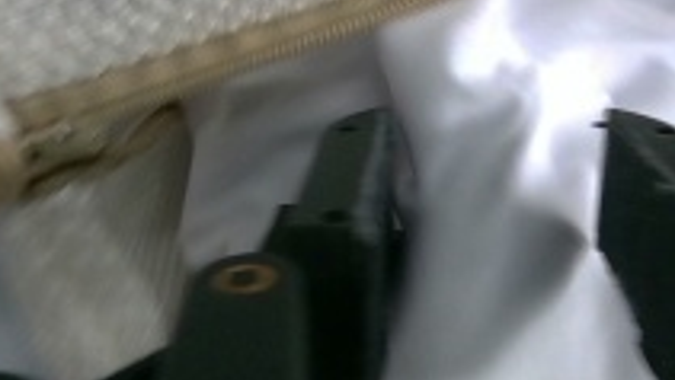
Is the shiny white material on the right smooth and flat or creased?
Creased
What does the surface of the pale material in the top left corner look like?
It has a fine, speckled, grainy texture.
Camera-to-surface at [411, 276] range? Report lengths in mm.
101 mm
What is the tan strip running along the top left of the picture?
A zipper
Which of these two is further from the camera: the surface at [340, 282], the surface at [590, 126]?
the surface at [590, 126]
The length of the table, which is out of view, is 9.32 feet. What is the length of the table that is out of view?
The table is 9.32 feet long.
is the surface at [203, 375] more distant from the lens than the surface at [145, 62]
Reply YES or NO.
NO
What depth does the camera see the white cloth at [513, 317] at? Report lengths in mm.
101 mm
